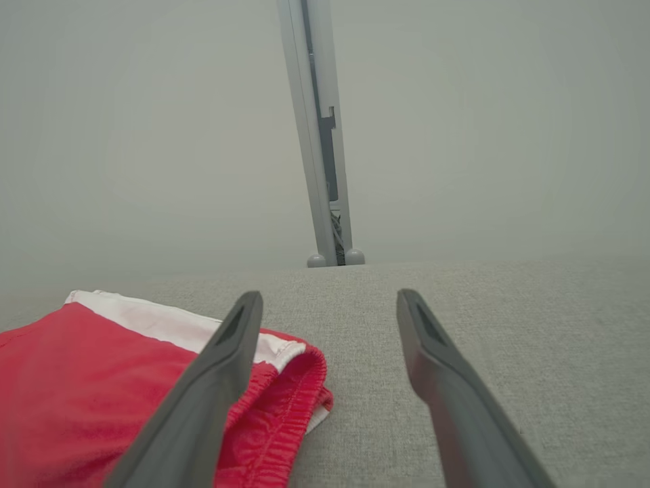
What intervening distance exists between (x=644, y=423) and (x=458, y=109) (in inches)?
20.07

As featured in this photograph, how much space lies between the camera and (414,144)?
0.587 meters

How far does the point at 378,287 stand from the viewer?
1.034ft

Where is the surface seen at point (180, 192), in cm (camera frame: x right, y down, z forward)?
(-27.7, -9.7, 64.4)

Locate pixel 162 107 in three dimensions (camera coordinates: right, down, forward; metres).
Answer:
(-0.280, -0.234, 0.588)

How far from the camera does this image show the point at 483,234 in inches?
25.11

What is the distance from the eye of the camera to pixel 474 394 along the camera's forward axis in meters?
0.067

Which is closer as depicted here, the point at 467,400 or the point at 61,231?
the point at 467,400

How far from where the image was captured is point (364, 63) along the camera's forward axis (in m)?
0.547

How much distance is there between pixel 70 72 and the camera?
1.881 feet

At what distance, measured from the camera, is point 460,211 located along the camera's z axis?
2.046ft

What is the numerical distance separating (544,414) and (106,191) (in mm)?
752

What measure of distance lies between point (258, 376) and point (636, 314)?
0.277 meters

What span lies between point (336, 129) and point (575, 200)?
17.53 inches

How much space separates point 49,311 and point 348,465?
36.3 cm

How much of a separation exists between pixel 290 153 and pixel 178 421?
580 millimetres

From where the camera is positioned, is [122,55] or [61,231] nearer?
[122,55]

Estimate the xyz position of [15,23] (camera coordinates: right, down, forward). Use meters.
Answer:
(-0.511, -0.365, 0.547)

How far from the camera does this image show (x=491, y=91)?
543 mm

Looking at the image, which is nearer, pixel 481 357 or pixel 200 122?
pixel 481 357

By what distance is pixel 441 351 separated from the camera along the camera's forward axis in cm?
7.9

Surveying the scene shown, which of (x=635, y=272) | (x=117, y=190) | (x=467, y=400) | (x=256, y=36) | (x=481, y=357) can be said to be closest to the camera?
(x=467, y=400)

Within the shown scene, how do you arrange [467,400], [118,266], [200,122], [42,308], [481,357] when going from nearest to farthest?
[467,400] < [481,357] < [42,308] < [200,122] < [118,266]
